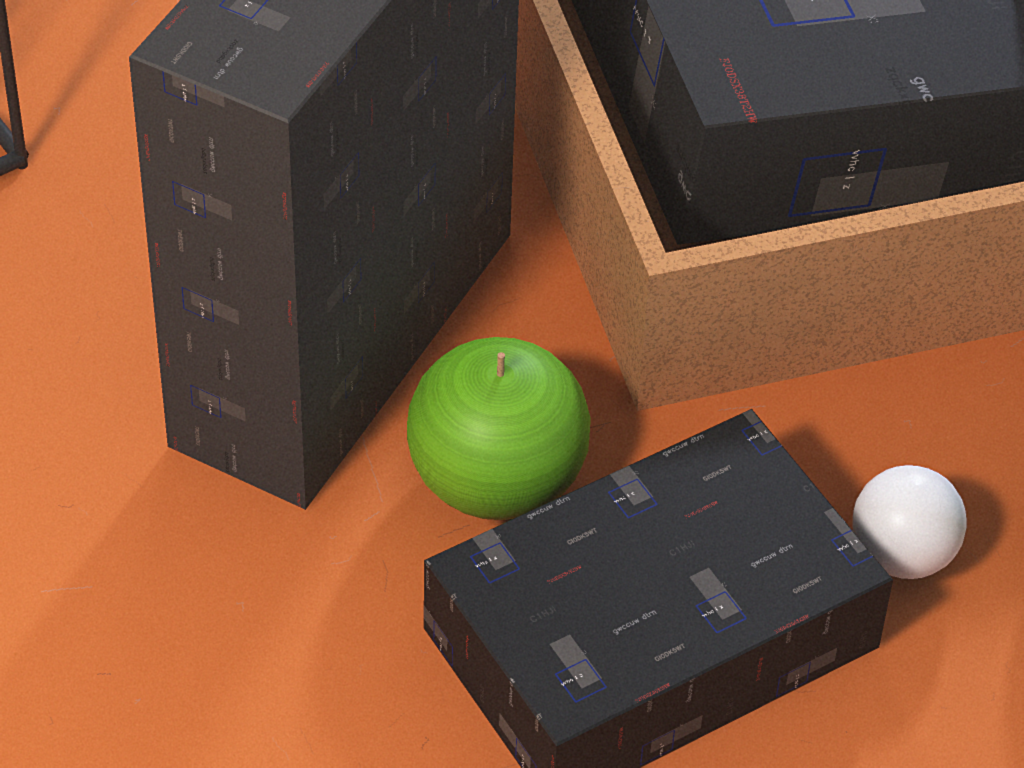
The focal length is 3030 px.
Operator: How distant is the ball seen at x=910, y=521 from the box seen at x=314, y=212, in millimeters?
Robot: 235 millimeters.
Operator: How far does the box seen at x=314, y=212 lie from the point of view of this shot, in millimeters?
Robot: 984 millimeters.
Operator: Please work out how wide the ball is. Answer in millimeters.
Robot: 37 millimeters.
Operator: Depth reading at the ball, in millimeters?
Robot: 1047 millimeters.
